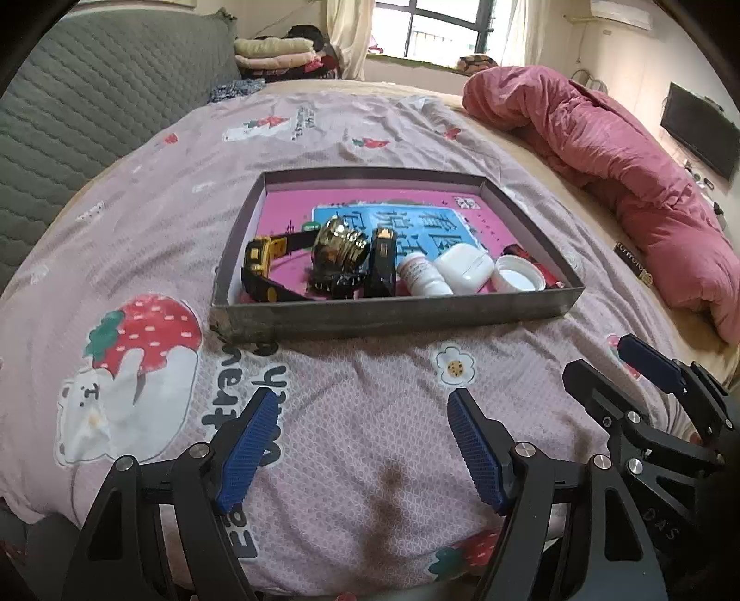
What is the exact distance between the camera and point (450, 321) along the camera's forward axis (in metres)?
0.203

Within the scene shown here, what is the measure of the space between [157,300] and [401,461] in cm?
22.7

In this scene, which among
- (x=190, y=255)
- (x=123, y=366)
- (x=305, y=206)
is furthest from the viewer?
(x=305, y=206)

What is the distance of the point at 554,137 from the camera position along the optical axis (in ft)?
1.834

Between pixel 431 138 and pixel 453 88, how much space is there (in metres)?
2.596

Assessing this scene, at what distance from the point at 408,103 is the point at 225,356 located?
0.916m

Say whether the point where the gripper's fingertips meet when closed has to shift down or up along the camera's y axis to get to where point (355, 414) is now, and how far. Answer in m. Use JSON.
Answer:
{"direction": "down", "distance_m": 0.025}

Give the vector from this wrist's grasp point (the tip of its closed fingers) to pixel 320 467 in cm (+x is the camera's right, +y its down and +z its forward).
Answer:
(-2.5, 5.0, 1.3)

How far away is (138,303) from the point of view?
191 millimetres

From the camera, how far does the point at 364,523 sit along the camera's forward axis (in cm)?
12.6

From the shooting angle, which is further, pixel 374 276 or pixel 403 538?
pixel 374 276

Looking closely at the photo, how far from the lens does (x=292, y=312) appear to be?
173 millimetres

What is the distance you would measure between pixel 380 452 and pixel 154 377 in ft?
0.522

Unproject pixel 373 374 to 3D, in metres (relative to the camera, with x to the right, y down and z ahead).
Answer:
(0.006, 0.038, 0.187)

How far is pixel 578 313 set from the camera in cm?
22.6

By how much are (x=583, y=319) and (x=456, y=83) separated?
3.081 metres

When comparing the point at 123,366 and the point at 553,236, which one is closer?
the point at 123,366

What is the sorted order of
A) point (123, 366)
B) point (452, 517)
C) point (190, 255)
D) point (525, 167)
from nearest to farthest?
point (452, 517), point (123, 366), point (190, 255), point (525, 167)

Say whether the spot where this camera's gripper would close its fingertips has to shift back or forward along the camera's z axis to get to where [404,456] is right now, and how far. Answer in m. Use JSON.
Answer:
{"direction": "forward", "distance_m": 0.021}

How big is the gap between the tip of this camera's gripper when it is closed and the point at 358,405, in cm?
4.5

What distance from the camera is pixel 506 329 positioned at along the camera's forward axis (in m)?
0.216

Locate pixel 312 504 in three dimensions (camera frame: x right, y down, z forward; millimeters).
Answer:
(-28, 102, 130)

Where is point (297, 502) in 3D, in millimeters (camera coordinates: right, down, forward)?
(-37, 101, 129)

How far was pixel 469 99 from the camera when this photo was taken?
81.4 cm

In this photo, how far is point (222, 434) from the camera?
8.0 centimetres

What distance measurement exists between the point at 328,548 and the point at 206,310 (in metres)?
0.187

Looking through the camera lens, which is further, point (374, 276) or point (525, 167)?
point (525, 167)
